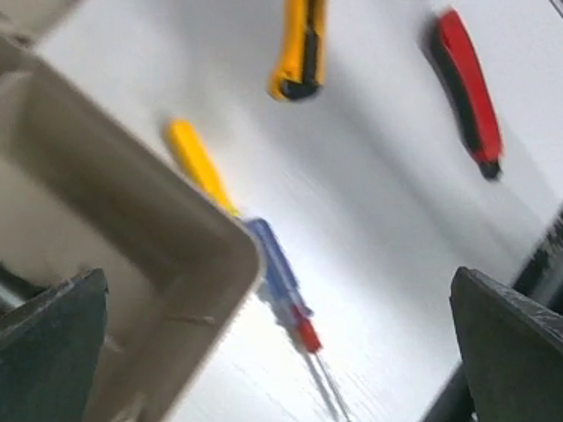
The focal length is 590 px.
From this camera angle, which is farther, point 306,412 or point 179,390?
point 306,412

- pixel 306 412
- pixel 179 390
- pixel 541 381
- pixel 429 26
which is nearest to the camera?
pixel 541 381

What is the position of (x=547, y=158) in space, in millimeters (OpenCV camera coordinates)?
(265, -53, 585)

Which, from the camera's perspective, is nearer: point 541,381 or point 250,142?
point 541,381

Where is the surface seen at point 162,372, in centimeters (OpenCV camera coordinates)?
(-6.6, 9.0, 32.7)

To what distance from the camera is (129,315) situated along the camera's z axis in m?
0.39

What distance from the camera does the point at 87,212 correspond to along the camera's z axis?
1.280 feet

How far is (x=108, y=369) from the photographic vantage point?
38.0 centimetres

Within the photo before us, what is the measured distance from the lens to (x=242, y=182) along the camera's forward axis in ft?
1.47

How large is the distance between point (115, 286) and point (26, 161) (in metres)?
0.10

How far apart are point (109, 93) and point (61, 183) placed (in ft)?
0.25

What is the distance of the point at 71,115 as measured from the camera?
1.030ft

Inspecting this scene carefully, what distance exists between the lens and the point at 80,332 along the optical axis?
13.0 cm

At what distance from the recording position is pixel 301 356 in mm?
441

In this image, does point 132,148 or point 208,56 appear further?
point 208,56

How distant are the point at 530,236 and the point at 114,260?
1.260ft

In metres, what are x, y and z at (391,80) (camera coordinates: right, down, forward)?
(0.097, -0.115, 0.521)

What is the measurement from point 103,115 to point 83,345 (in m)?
0.19

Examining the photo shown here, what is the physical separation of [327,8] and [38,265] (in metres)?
0.31

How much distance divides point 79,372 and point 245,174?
1.069 feet

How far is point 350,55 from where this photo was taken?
507mm

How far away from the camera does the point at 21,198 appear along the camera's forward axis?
1.244 ft

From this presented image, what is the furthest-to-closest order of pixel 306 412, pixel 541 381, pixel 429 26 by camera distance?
pixel 429 26 → pixel 306 412 → pixel 541 381
